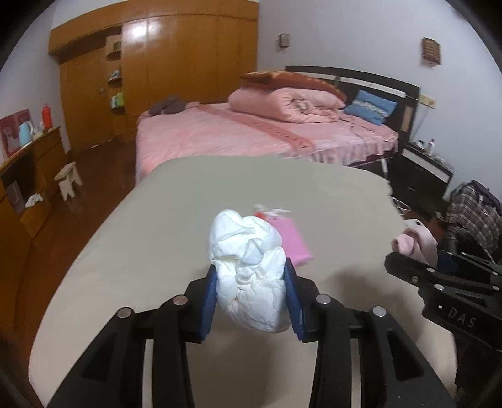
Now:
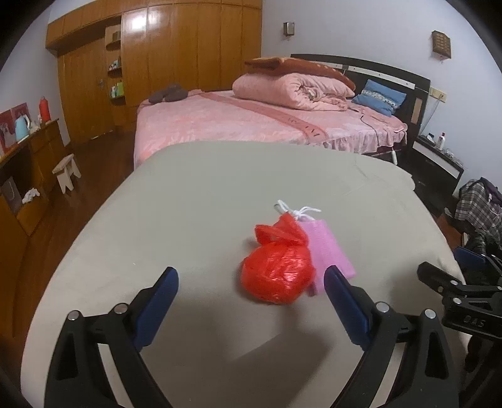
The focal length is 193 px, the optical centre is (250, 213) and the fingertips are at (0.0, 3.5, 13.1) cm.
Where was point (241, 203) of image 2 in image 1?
[231, 206]
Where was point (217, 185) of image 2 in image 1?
[213, 193]
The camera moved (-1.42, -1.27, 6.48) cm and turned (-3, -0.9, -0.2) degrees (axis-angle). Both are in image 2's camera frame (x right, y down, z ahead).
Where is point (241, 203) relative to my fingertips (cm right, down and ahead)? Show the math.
Match in image 1: (231, 206)
Lens distortion: small
Without the rotation = (231, 206) rotated by (3, 0.9, 0.2) degrees = (234, 196)
Disparity in x = 234 - 241 = -7 px, too small to triangulate
Depth by eye: about 23.7 cm
Right of the camera = (x - centre x) * depth / focal length = (241 - 250) * 23.7 / 193 = -1.1 cm
Down from the camera = (y - centre y) * depth / focal length = (203 - 213) * 23.7 / 193 = -1.2 cm
From the fingertips = (right, down, depth) - fingertips = (-1.1, -1.2, 23.7) - (0.0, 3.5, 13.1) = (-1.1, -4.7, 10.6) cm
Is that point where the fingertips would close? no
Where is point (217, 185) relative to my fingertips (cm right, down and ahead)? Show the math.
Match in image 1: (213, 193)
Lens distortion: small
Without the rotation = (213, 193) rotated by (3, 0.9, 0.2) degrees = (216, 183)
Disparity in y = 183 - 185 = -2 px, too small to triangulate
Depth by eye: about 26.4 cm
Right of the camera = (x - centre x) * depth / focal length = (217 - 250) * 26.4 / 193 = -4.5 cm
Down from the camera = (y - centre y) * depth / focal length = (185 - 213) * 26.4 / 193 = -3.8 cm
From the fingertips = (right, down, depth) - fingertips = (-4.5, -3.8, 26.4) - (0.0, 3.5, 13.1) = (-4.5, -7.3, 13.3) cm
Is that point where the fingertips would close? no
